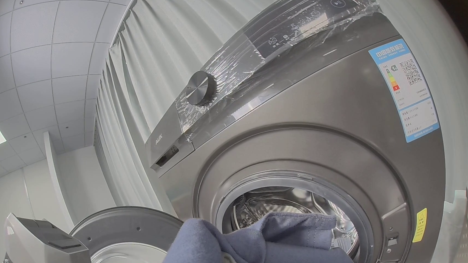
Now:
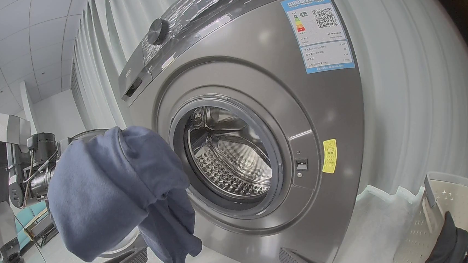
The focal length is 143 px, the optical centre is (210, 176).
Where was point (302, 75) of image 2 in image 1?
[403, 145]
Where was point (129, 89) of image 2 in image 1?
[161, 158]
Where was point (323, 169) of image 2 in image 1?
[413, 240]
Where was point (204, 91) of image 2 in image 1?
[272, 166]
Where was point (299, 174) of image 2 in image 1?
[389, 250]
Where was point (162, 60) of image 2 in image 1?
[208, 125]
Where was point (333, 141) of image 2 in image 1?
[425, 210]
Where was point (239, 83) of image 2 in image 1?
[324, 157]
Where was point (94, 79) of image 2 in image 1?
[117, 139]
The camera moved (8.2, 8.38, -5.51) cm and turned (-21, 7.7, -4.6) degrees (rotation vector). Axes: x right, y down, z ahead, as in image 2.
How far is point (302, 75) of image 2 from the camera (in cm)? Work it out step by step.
Match in image 1: (403, 145)
Lens distortion: too large to triangulate
Estimated depth ≈ 14.4 cm
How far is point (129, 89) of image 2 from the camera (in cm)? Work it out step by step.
Match in image 1: (161, 158)
Lens distortion: too large to triangulate
Estimated depth ≈ 36.4 cm
